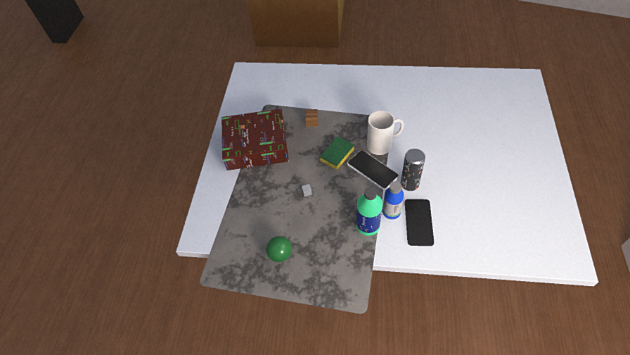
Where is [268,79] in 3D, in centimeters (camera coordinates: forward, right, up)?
(157.4, -16.5, 34.4)

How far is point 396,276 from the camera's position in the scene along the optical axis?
6.430ft

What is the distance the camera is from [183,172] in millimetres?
2365

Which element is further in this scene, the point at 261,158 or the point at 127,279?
the point at 127,279

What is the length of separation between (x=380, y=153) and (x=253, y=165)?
38.3cm

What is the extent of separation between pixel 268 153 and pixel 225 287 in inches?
15.87

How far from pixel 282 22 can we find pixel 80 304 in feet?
6.257

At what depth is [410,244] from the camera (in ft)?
3.820

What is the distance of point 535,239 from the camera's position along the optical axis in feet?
3.806

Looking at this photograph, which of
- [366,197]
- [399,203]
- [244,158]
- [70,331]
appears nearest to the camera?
[366,197]

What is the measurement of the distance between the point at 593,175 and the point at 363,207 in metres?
1.673

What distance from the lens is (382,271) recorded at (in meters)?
1.977

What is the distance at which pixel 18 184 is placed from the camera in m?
2.384

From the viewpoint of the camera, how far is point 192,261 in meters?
2.060

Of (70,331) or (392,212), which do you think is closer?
(392,212)

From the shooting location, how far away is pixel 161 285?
2.001m

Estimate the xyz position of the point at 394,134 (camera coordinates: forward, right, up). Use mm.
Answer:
(1355, 240, 131)
